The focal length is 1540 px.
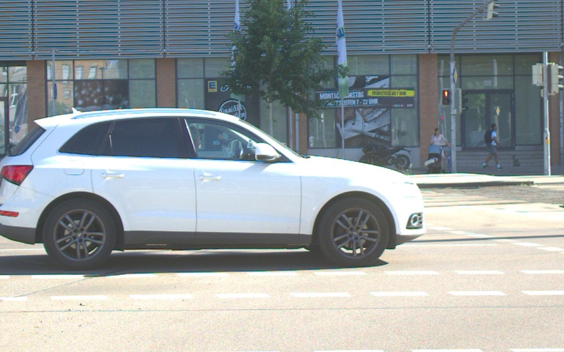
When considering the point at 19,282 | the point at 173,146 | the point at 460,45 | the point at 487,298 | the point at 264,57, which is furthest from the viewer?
the point at 460,45

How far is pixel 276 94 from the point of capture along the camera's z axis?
179 feet

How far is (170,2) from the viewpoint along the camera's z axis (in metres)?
62.5

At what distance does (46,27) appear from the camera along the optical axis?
62.7 m

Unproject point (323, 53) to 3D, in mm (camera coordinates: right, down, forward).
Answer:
(1442, -4193, 52978)

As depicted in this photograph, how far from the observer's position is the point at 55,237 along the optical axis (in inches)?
605

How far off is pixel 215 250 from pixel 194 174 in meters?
0.83

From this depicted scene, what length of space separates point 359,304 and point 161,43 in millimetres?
50356

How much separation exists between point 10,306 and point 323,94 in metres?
50.7

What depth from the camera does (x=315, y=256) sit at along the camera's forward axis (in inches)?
618

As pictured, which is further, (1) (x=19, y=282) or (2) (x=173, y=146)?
(2) (x=173, y=146)

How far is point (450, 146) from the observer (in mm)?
54791

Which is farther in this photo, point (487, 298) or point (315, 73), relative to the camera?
point (315, 73)

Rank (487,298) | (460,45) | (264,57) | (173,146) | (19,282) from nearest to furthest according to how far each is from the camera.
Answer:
(487,298), (19,282), (173,146), (264,57), (460,45)

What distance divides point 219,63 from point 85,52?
5.49 m

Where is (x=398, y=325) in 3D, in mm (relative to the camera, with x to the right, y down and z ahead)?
(879, 1122, 11702)

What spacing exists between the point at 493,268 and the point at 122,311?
16.5 ft

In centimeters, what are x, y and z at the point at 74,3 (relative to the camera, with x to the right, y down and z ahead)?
(-843, -698, 6237)

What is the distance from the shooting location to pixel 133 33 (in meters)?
62.4

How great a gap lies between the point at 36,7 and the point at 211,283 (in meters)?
49.5

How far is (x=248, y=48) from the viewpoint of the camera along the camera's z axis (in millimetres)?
60617

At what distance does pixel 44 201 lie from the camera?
50.4ft

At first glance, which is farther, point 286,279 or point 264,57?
point 264,57
